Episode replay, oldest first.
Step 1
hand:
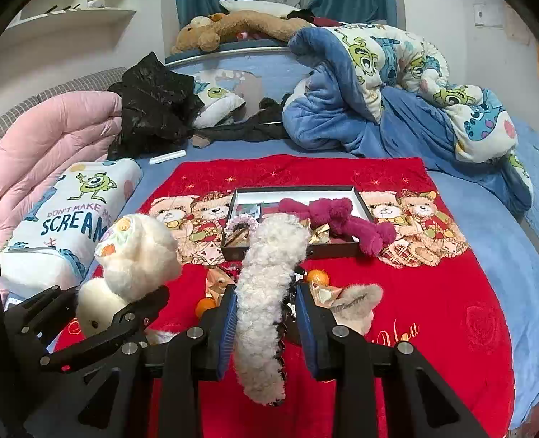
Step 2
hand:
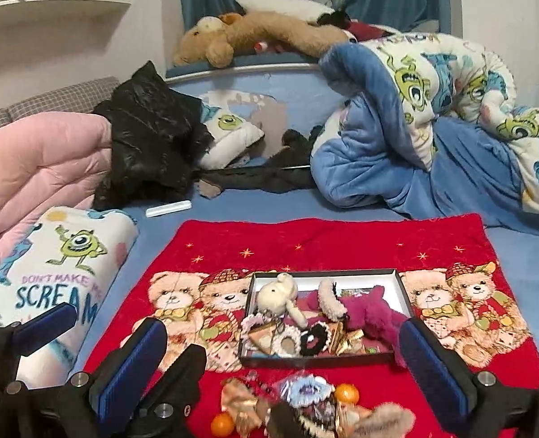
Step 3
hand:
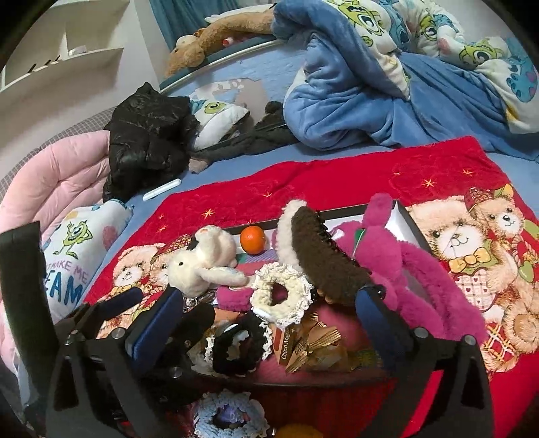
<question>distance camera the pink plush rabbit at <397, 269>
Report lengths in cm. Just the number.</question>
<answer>15.1</answer>
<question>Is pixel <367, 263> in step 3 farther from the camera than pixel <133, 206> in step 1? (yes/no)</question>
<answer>No</answer>
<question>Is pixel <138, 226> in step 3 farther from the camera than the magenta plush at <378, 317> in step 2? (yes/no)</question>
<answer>Yes</answer>
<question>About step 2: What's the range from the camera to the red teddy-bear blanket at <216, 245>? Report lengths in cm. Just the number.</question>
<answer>72.3</answer>
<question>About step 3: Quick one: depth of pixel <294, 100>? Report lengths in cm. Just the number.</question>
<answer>53.9</answer>
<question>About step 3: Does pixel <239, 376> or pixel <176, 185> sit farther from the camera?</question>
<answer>pixel <176, 185></answer>
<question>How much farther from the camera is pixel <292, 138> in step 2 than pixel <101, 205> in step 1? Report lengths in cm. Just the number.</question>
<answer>75.8</answer>
